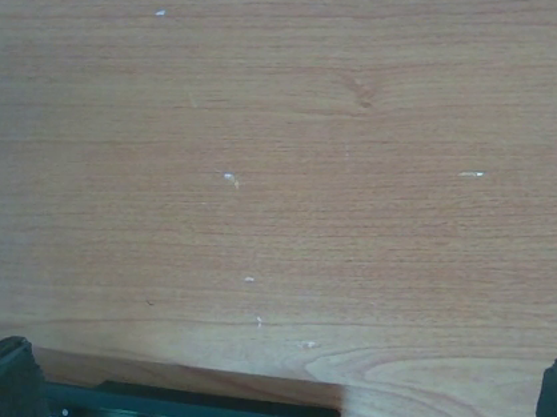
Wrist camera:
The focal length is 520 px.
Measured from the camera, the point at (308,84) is 9 inches away.
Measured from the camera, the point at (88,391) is 10 inches away.
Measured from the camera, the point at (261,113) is 9 inches away.
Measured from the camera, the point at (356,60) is 9 inches away.
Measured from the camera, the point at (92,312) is 10 inches away.
